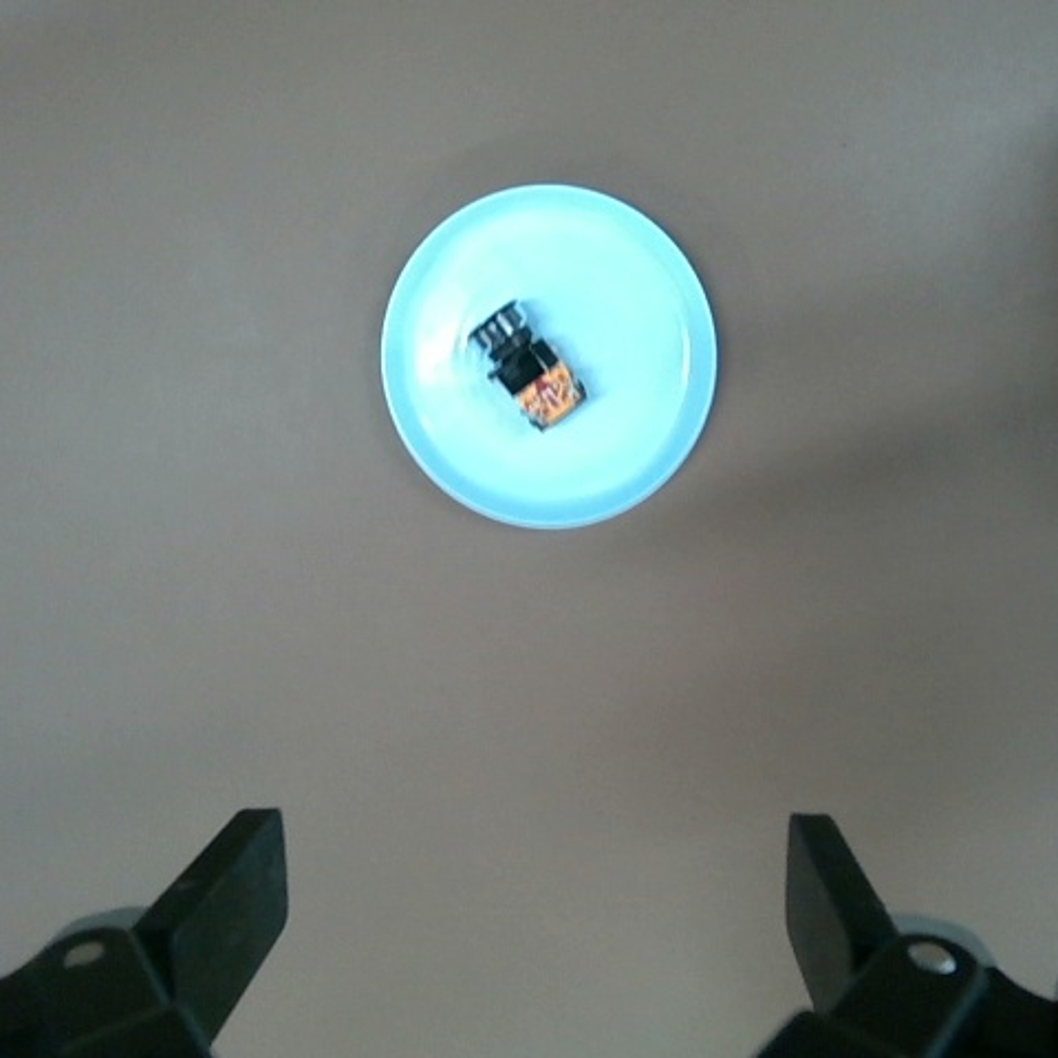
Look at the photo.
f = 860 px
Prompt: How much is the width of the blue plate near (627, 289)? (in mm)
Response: 186 mm

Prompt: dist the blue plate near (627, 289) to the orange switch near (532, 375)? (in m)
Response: 0.075 m

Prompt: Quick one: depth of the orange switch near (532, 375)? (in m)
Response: 0.459 m

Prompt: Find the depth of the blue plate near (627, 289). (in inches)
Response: 18.7 in

